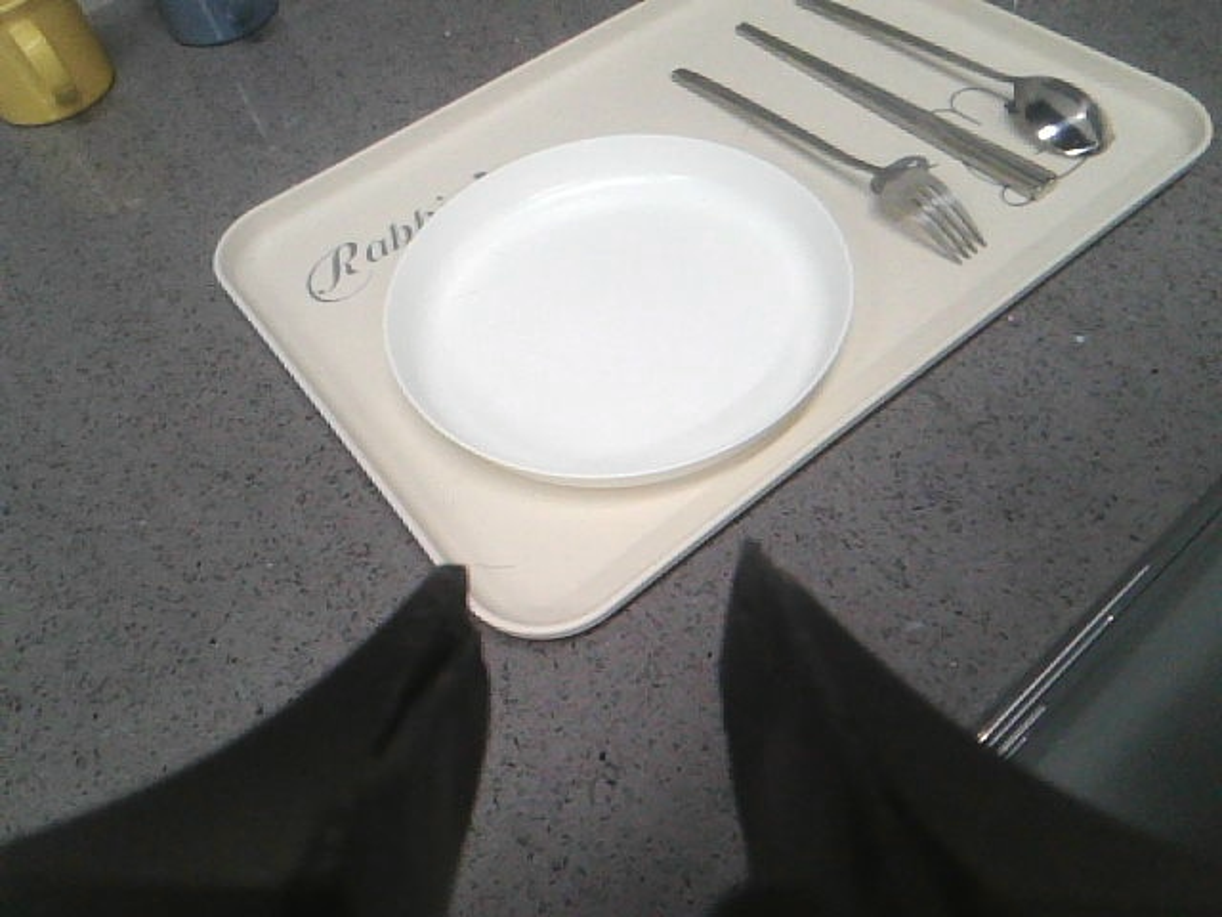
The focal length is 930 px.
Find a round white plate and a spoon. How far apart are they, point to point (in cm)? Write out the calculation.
Round white plate: at (617, 310), depth ~ 37.9 cm
Spoon: at (1054, 113), depth ~ 41.5 cm
Difference across the image ~ 21.2 cm
Depth difference = 41.5 - 37.9 = 3.6 cm
Distance = sqrt(difference across the image**2 + depth difference**2) = sqrt(21.2**2 + 3.6**2) = 21.5 cm
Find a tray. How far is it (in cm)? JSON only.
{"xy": [558, 554], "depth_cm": 31.7}
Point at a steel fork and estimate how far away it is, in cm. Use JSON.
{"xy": [913, 199], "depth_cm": 39.4}
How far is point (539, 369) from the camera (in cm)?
36.5
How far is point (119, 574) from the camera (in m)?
0.335
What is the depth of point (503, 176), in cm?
41.3
